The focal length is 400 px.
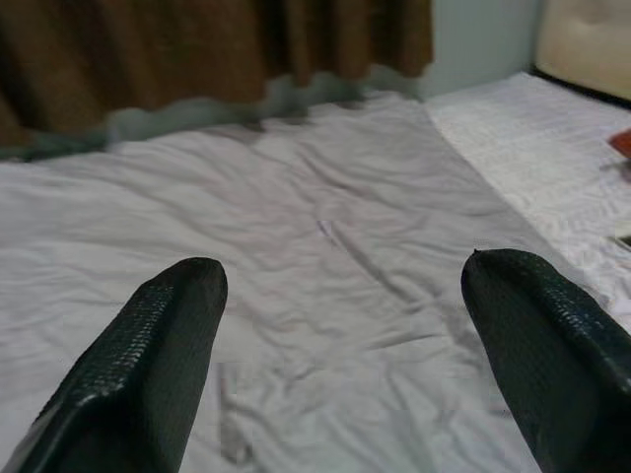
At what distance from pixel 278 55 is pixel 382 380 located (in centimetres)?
75.4

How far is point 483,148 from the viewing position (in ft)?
2.73

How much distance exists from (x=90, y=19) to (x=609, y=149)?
107.5 cm

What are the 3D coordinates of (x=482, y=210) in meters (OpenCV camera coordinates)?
(0.263, -0.044, 0.638)

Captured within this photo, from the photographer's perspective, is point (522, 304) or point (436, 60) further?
point (436, 60)

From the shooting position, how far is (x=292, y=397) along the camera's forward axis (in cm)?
35.7

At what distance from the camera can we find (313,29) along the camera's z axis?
2.798 ft

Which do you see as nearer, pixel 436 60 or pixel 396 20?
pixel 396 20

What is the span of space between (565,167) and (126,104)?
0.93 meters

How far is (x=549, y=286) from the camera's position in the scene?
7.2 centimetres

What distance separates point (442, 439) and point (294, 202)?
0.46 metres

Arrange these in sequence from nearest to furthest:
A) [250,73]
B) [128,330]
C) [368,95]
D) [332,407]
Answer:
[128,330], [332,407], [250,73], [368,95]

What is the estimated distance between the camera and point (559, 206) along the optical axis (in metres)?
0.66

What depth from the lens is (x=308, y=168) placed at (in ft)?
2.59

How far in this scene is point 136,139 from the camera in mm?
940

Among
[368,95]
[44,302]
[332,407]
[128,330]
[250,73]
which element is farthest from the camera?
[368,95]

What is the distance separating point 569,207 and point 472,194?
15.6cm

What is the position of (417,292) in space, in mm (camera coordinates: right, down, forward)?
(122, 68, 492)

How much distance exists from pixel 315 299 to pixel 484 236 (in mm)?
271

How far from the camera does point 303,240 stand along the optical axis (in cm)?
62.4

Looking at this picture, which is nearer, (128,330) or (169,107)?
(128,330)

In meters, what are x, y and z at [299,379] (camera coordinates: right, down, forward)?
(-0.020, 0.141, 0.394)

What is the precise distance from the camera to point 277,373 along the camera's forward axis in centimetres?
42.3
